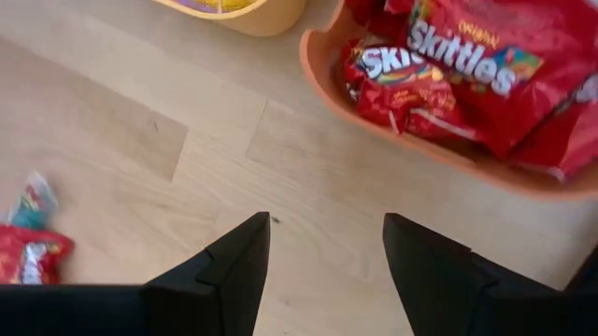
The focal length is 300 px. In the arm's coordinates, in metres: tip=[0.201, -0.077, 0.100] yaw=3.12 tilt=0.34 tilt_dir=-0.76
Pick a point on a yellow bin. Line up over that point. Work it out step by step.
Yellow bin: pixel (268, 17)
Going straight down, the gripper lands at: (356, 177)
Gap right in the picture ≈ -0.040 m
Gap up in the picture ≈ 0.087 m
Picture right, in the arm's axes = (cos(yaw), sin(yaw)) = (cos(3.12), sin(3.12)) = (-1.000, 0.022)
Picture up, in the arm's axes = (-sin(yaw), cos(yaw)) = (-0.022, -1.000)
Move = gap right × picture right + gap up × picture up = -0.040 × (-1.000, 0.022) + 0.087 × (-0.022, -1.000) = (0.038, -0.088) m
New position = tip + move = (0.201, -0.077) + (0.038, -0.088) = (0.239, -0.165) m
Length of the move = √(0.038² + (-0.088)²) = 0.096 m
Already lined up (within 0.02 m)? 0.096 ≥ 0.02, so no
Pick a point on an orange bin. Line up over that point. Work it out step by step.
Orange bin: pixel (322, 43)
Going straight down, the gripper lands at: (356, 177)
Gap right in the picture ≈ -0.013 m
Gap up in the picture ≈ 0.074 m
Picture right, in the arm's axes = (cos(yaw), sin(yaw)) = (cos(3.12), sin(3.12)) = (-1.000, 0.022)
Picture up, in the arm's axes = (-sin(yaw), cos(yaw)) = (-0.022, -1.000)
Move = gap right × picture right + gap up × picture up = -0.013 × (-1.000, 0.022) + 0.074 × (-0.022, -1.000) = (0.011, -0.074) m
New position = tip + move = (0.201, -0.077) + (0.011, -0.074) = (0.212, -0.151) m
Length of the move = √(0.011² + (-0.074)²) = 0.075 m
Already lined up (within 0.02 m)? 0.075 ≥ 0.02, so no
